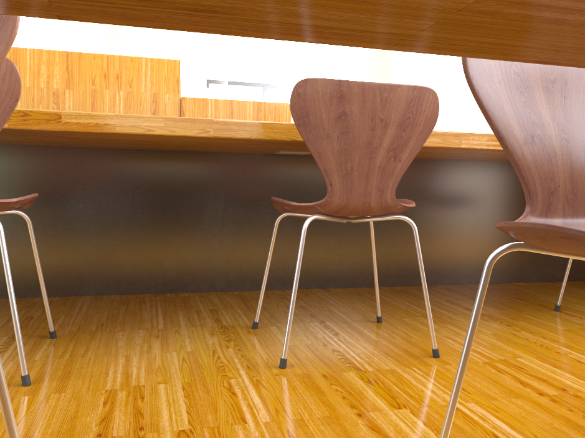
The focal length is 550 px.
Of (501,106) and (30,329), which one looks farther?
(30,329)

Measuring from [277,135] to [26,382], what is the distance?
0.84m

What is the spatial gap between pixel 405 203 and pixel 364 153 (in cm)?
25

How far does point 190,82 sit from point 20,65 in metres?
4.68

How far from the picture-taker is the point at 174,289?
2.17 m

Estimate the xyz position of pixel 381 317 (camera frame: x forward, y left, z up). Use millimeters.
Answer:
(1771, -286, -316)

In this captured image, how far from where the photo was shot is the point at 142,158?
2104 millimetres

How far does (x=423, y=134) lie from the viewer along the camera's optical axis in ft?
4.58

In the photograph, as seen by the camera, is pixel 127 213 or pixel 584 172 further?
pixel 127 213

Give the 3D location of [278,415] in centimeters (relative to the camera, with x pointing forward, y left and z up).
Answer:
(105, 3, -37)

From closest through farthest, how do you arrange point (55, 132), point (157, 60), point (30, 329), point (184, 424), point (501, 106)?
point (501, 106), point (184, 424), point (55, 132), point (30, 329), point (157, 60)

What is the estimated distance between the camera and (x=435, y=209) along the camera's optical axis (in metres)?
2.43

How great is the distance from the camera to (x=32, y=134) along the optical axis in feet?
4.83

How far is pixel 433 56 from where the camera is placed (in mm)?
2678

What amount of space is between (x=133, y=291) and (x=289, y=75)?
539 cm

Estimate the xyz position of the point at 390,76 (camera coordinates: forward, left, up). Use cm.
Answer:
(273, -49, 71)

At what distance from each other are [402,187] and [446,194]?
0.21m

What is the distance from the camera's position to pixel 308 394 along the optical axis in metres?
1.17

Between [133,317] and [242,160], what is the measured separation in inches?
29.9

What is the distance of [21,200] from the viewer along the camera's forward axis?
4.10ft

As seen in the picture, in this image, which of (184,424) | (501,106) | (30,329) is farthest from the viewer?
(30,329)

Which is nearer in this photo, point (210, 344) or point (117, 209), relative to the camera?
point (210, 344)

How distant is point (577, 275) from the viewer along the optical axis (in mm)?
2650
